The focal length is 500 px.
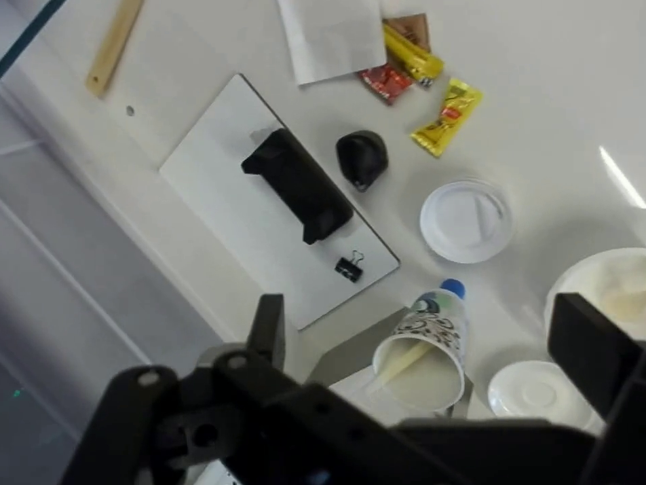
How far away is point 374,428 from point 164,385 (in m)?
0.046

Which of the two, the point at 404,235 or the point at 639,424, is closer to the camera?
the point at 639,424

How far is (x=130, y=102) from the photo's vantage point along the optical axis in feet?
2.199

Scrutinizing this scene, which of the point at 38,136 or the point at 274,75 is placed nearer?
the point at 274,75

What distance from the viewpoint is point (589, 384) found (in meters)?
0.137

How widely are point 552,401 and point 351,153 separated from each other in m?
0.378

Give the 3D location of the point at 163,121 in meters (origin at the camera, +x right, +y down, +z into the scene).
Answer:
(-0.212, -0.160, 0.663)

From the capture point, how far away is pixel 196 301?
2.081ft

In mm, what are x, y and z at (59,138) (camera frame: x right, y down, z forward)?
(-328, -129, 624)

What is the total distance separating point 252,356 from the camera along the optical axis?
0.117 metres

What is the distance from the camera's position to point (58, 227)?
57.7 cm

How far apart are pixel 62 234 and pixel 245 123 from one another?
0.814 feet

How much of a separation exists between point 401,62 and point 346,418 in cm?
47.0

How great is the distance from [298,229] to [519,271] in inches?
10.61

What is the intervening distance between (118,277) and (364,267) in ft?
0.978

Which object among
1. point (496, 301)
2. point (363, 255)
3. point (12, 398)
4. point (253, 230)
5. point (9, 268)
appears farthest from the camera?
point (253, 230)

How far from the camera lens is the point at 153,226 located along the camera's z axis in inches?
25.14

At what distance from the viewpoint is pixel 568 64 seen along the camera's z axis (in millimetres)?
456

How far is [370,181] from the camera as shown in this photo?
0.530 m

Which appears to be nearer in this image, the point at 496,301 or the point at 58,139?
the point at 496,301

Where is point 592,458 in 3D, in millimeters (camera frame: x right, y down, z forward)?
(42, 33, 77)

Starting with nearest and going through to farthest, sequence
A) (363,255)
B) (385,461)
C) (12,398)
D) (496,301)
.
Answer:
(385,461) < (12,398) < (496,301) < (363,255)

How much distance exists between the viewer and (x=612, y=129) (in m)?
0.464
